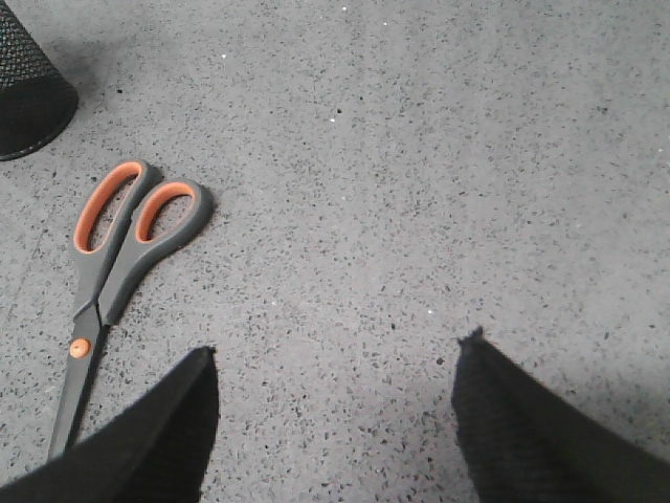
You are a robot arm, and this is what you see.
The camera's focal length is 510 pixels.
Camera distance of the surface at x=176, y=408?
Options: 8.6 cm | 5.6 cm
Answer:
8.6 cm
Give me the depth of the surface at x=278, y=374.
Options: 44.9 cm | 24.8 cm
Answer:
24.8 cm
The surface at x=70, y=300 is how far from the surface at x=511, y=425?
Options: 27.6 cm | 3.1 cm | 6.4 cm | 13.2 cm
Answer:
27.6 cm
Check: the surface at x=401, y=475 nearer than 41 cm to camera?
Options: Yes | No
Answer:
Yes
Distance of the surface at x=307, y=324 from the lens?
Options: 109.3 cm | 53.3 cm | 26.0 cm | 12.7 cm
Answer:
26.0 cm
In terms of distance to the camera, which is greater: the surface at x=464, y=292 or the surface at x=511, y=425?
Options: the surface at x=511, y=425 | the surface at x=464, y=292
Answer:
the surface at x=464, y=292
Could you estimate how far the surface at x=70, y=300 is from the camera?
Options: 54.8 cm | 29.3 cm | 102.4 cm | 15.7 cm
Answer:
29.3 cm
